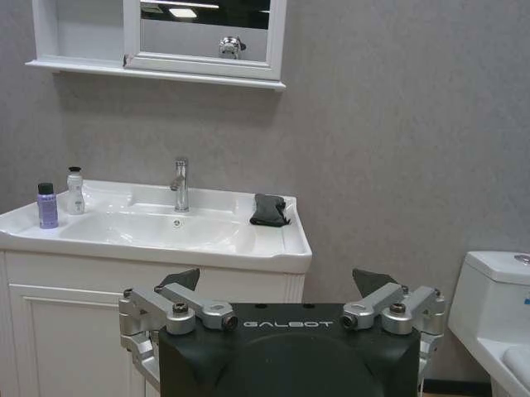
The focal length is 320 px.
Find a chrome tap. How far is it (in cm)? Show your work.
Position in the image: (179, 185)
Edges: (178, 157), (179, 211)
Span in the image = √((179 - 178)² + (211 - 157)²) = 54 px
Physical span ≈ 18.8 cm
Depth = focal length × physical span / span in the image = 320 × 18.8 / 54 = 111.4 cm
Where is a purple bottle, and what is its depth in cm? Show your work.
Position in the image: (46, 200)
Edges: (45, 182), (49, 228)
Span in the image = √((49 - 45)² + (228 - 182)²) = 46 px
Physical span ≈ 12.5 cm
Depth = focal length × physical span / span in the image = 320 × 12.5 / 46 = 87.0 cm
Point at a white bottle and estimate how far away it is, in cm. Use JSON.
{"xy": [76, 203], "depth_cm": 99.4}
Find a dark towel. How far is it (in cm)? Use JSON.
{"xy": [269, 206], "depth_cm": 106.9}
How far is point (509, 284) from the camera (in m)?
1.07
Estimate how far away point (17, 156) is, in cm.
115.2
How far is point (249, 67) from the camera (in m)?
0.96
